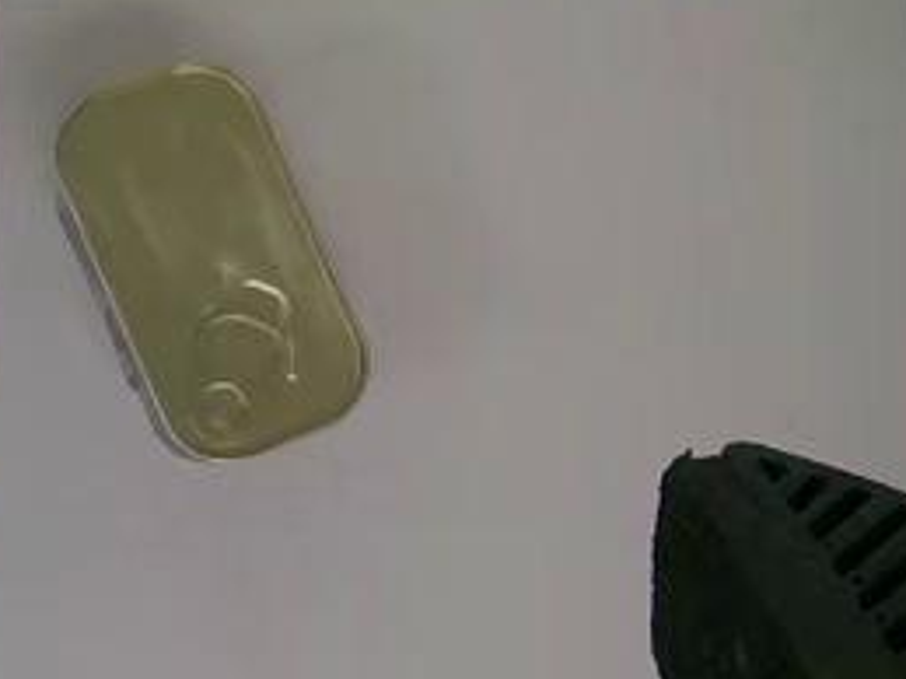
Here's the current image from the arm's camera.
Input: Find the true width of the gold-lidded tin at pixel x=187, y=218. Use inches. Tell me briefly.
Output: The gold-lidded tin at pixel x=187, y=218 is approximately 2.2 in in width.
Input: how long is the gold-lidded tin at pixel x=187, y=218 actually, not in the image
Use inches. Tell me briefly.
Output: The longest side of the gold-lidded tin at pixel x=187, y=218 is approximately 3.9 in.
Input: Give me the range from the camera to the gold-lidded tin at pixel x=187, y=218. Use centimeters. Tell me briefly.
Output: The gold-lidded tin at pixel x=187, y=218 has a depth from the camera of 34.6 cm.
